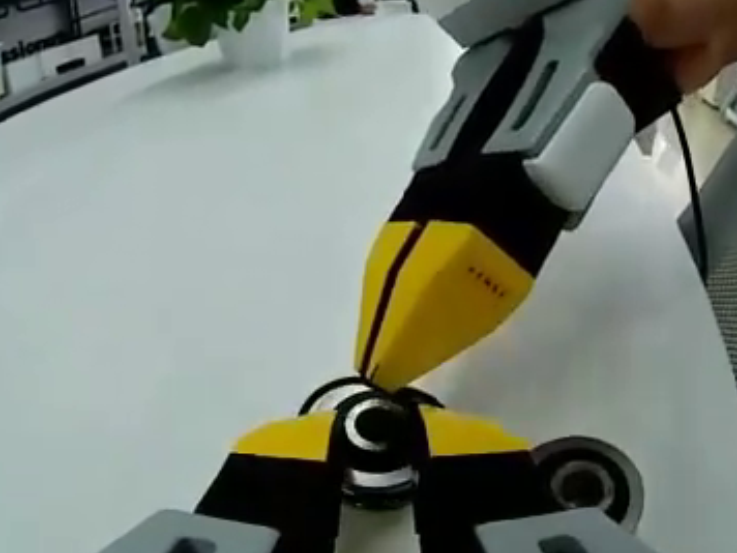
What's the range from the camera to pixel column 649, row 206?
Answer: 0.256m
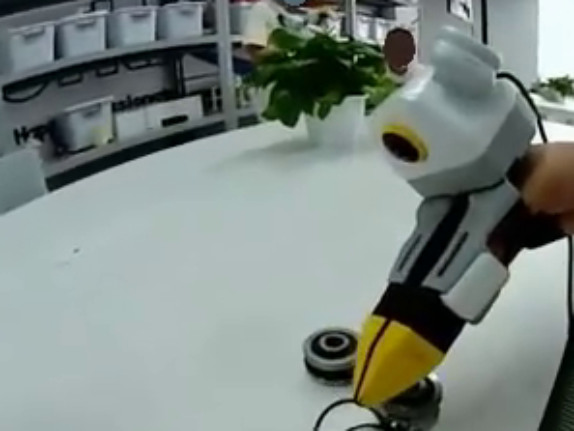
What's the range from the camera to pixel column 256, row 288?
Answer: 0.386m
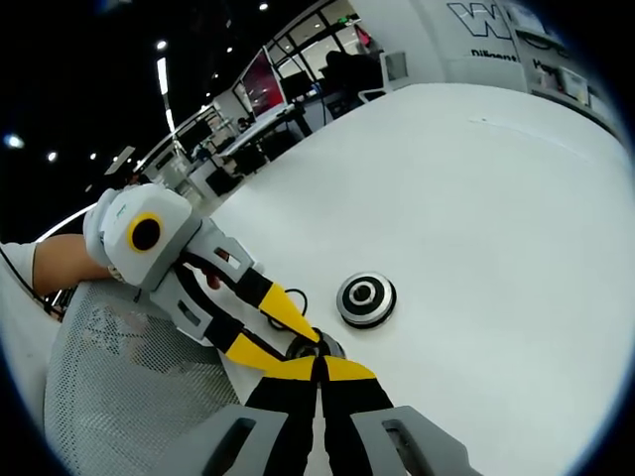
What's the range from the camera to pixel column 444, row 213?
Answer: 0.181m
